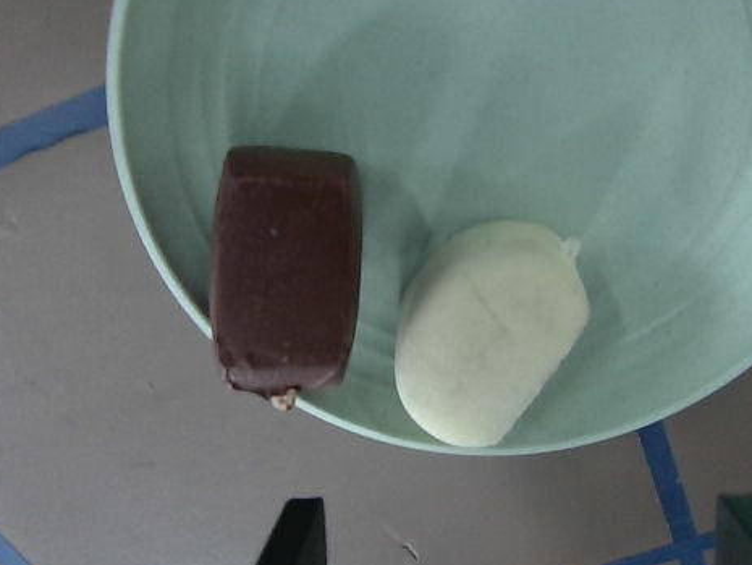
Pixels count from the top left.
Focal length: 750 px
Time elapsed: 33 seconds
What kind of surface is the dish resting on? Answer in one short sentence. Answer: It rests on a flat, grey-brown surface marked with blue tape.
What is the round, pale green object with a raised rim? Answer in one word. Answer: Plate
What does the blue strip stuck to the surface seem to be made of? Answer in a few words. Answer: Blue adhesive tape
Say which of the cream-white bun located at (490, 332) and the dark reddish-brown bun located at (285, 271) is closer to the gripper's fingertips. Answer: the cream-white bun
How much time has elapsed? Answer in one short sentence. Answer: 33 seconds have elapsed.
